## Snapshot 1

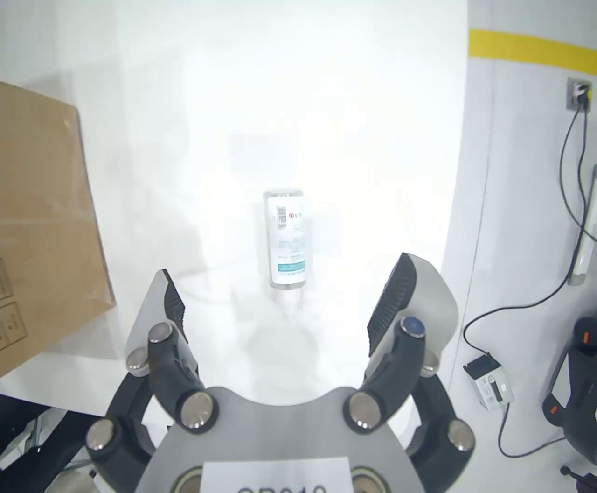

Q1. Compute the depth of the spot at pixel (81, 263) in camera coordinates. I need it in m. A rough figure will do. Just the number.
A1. 0.24

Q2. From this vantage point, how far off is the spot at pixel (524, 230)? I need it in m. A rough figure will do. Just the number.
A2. 0.85

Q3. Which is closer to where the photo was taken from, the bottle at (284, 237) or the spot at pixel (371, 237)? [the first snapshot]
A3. bottle at (284, 237)

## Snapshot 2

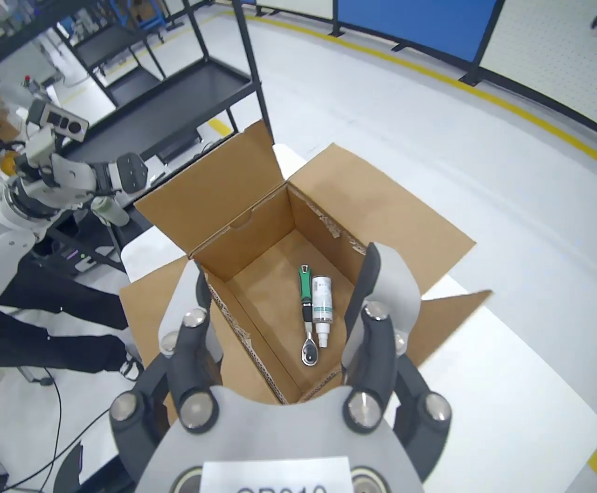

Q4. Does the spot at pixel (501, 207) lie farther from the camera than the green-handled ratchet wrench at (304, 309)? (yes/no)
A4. yes

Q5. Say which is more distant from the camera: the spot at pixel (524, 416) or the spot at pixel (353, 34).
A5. spot at pixel (353, 34)

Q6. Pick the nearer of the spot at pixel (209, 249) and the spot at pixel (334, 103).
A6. spot at pixel (209, 249)

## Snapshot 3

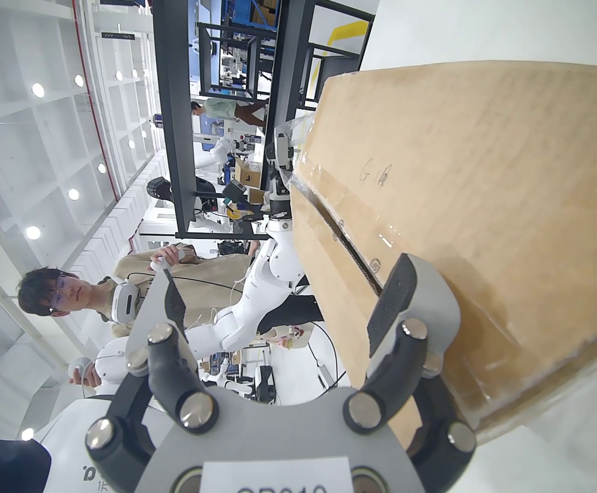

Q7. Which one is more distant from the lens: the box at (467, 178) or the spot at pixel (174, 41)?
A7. spot at pixel (174, 41)

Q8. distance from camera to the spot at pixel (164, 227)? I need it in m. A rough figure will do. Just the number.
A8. 5.27

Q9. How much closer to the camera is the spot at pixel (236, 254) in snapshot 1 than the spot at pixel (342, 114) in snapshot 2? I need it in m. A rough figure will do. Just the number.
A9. 1.47

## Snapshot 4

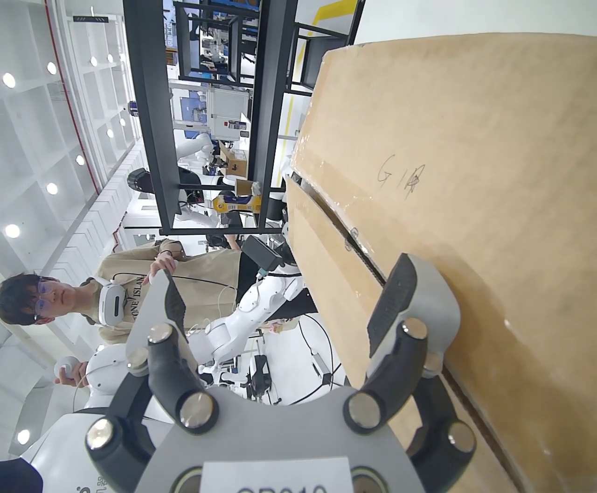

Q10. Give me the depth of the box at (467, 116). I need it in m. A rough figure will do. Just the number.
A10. 0.09

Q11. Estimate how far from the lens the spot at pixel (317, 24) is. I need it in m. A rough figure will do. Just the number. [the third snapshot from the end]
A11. 2.52

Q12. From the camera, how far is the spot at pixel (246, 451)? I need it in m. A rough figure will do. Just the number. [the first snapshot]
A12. 0.05

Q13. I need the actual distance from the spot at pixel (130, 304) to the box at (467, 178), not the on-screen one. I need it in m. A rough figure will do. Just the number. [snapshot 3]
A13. 1.13

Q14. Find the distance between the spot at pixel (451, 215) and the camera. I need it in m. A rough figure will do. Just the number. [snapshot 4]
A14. 0.10

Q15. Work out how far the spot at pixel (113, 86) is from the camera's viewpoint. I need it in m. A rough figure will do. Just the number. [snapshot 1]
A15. 0.22

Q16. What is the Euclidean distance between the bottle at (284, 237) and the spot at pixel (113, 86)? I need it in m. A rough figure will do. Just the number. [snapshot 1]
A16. 0.24

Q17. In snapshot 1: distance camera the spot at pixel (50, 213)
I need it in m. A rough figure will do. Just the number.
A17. 0.21

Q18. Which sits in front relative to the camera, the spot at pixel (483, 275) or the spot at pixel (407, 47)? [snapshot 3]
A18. spot at pixel (483, 275)

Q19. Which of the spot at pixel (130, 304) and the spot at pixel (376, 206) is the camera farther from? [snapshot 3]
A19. spot at pixel (130, 304)

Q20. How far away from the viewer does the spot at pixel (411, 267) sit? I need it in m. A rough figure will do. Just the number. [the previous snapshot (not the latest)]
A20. 0.09

